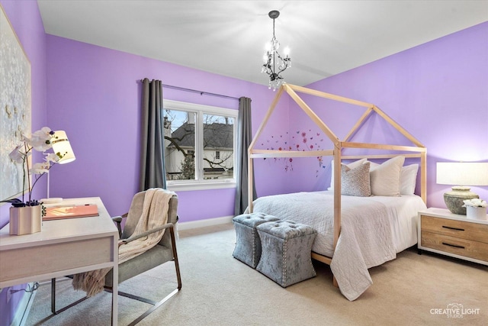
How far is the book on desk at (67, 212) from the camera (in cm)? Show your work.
Opposite edges: (44, 214), (98, 209)
Real size: about 37.3 cm
Size in pixels = sqrt((98 - 44)^2 + (214 - 209)^2) = 54 px
Focal length: about 250 px
Depth = focal length * real size / size in pixels = 250 * 37.3 / 54 = 172.7 cm
